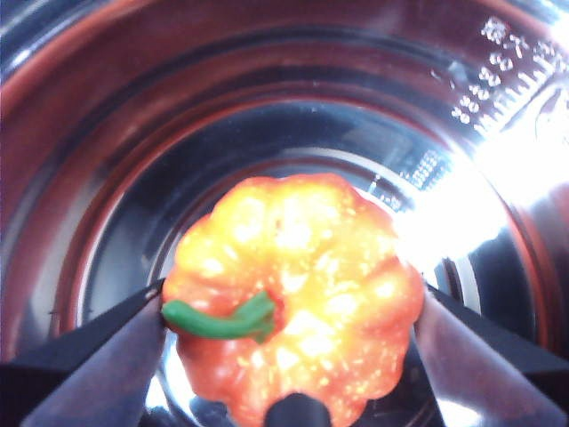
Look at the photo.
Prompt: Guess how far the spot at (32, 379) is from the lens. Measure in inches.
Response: 2.9 inches

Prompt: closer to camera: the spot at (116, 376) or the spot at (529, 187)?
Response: the spot at (116, 376)

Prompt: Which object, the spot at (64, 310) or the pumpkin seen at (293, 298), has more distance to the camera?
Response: the spot at (64, 310)

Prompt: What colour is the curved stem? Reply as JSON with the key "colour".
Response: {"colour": "green"}

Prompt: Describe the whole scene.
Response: The camera looks down into a shiny, round metal container with measurement markings on its inner wall. A glossy, ribbed orange-and-yellow pumpkin-like object with a curved stem sits in the middle of the view. Parts of the gripper show along the bottom and lower sides, and a bright glare shines on the right.

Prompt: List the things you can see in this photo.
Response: A toy-like pumpkin, a shiny metal pot with markings inside, and parts of a gripper.

